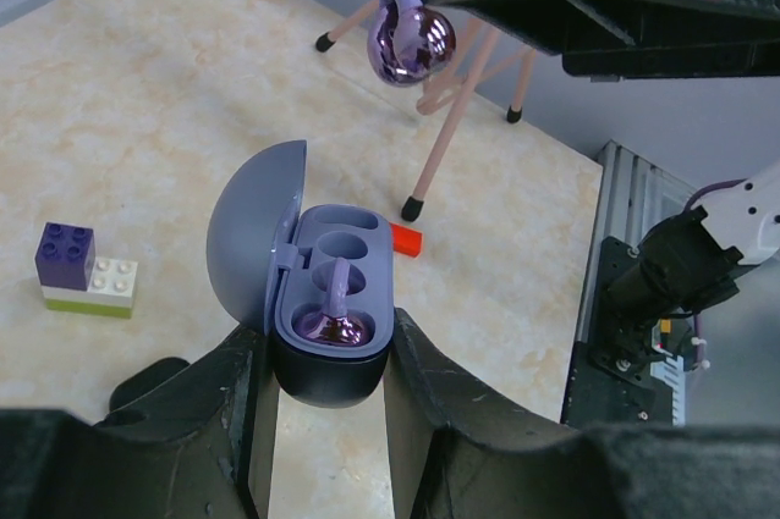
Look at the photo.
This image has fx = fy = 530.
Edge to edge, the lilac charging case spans 0.059m.
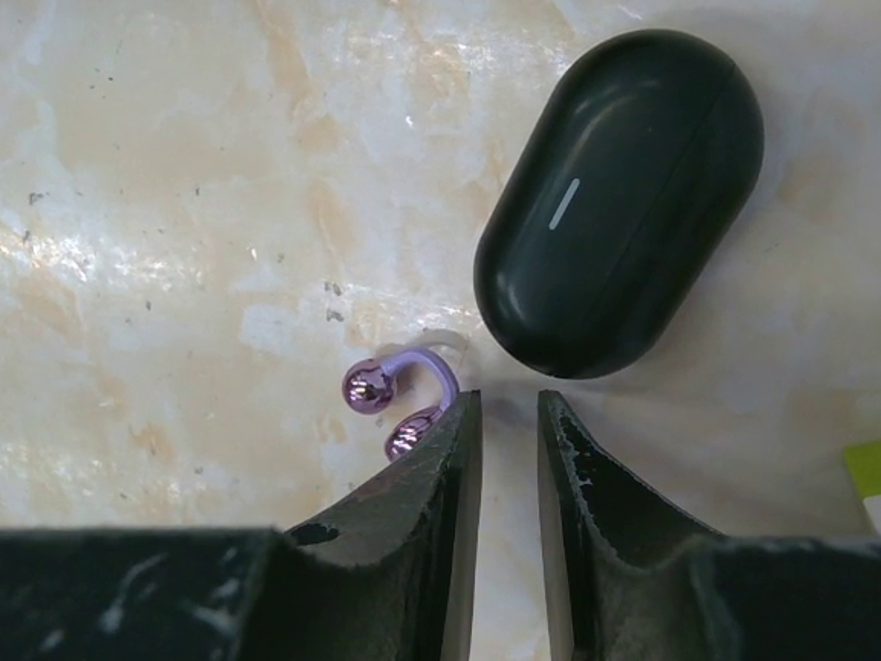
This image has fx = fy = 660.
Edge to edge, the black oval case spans 0.038m.
